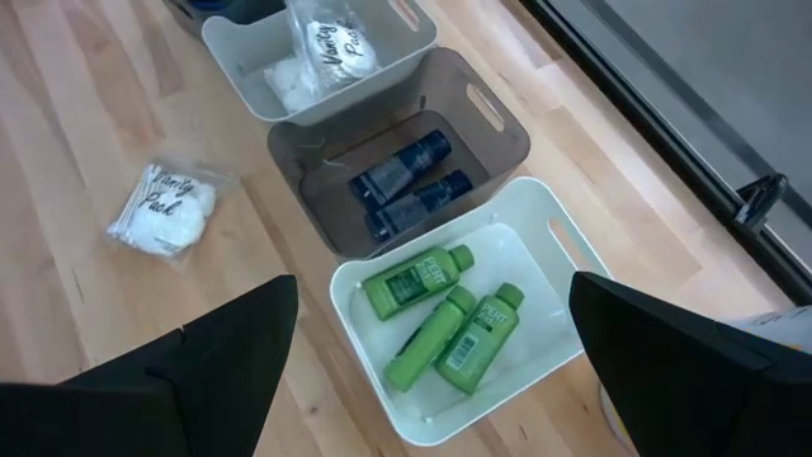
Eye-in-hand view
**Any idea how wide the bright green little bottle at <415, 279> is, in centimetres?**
3.4cm.

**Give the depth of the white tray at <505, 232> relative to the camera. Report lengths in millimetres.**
405mm.

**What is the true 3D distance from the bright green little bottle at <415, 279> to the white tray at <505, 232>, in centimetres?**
10.9cm.

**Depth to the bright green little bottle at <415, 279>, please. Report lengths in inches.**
14.0in.

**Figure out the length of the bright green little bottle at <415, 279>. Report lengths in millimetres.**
99mm.

